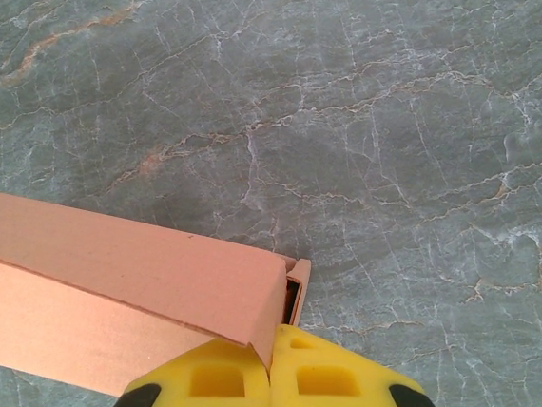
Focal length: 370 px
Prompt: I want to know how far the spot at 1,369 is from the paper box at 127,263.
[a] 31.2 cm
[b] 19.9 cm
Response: b

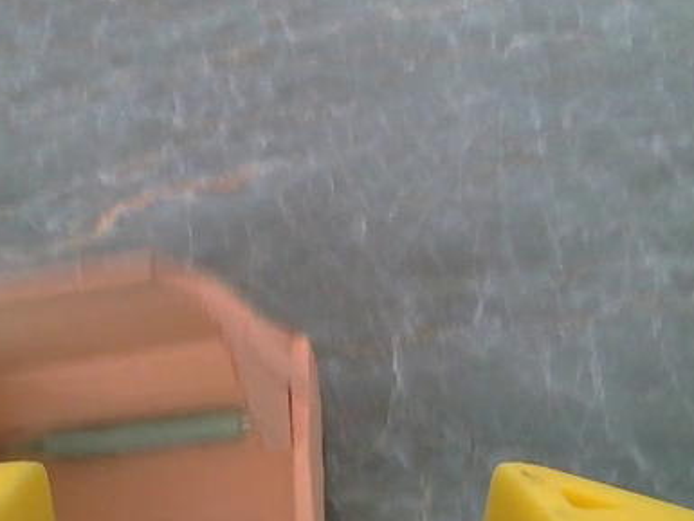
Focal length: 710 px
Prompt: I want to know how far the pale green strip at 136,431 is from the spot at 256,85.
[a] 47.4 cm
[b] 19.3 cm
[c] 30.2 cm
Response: b

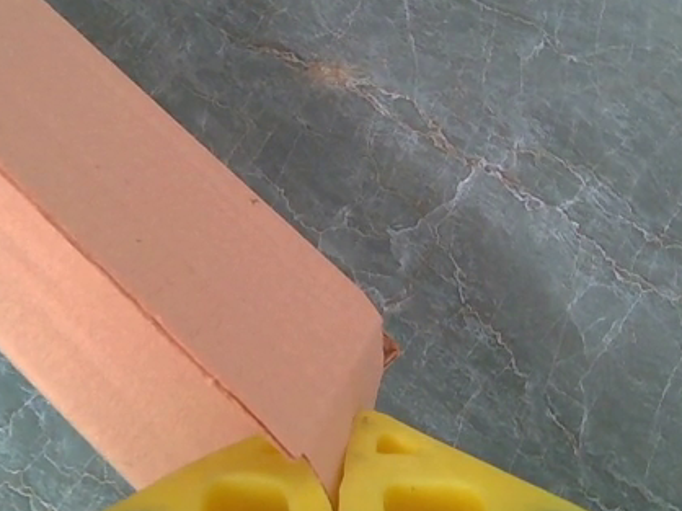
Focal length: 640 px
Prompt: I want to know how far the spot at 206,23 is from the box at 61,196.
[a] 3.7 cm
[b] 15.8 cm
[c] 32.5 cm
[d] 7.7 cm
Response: b

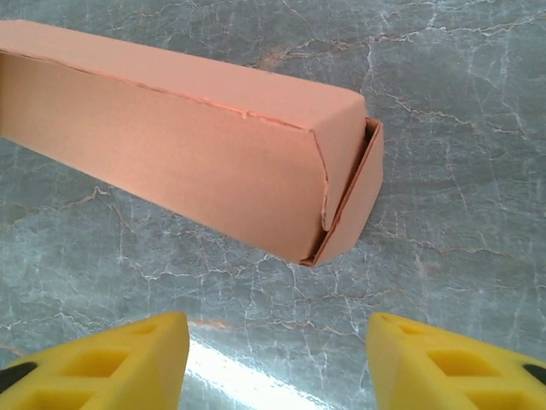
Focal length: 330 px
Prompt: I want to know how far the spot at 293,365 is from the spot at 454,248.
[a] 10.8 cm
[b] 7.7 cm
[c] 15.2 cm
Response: a

